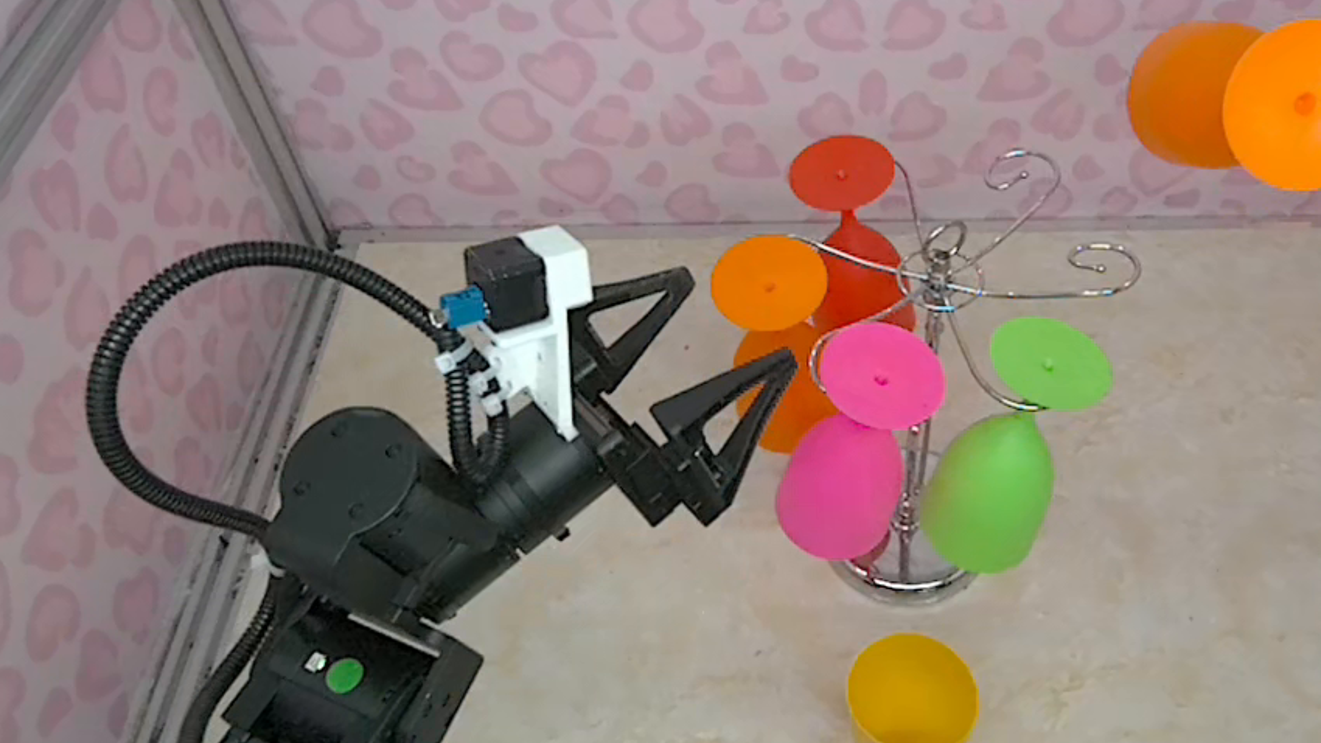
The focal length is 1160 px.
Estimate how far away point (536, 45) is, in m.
1.092
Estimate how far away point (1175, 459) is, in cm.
105.3
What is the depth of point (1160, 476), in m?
1.038
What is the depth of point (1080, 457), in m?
1.051
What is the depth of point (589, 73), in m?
1.113
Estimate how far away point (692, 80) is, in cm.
112.3
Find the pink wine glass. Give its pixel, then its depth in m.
(881, 381), 0.689 m
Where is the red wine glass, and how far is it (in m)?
(846, 174), 0.815 m
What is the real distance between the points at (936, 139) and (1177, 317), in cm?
30.2
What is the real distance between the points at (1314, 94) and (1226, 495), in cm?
58.7
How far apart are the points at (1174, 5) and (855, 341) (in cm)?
56.7
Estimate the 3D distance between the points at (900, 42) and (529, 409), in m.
0.663
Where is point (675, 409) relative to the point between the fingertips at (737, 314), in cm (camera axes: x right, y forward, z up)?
-2.2, -7.7, -4.3
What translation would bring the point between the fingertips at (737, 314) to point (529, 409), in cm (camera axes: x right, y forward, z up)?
-9.6, -4.2, -4.5
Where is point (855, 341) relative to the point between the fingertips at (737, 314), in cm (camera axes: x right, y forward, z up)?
6.4, 10.2, -1.5
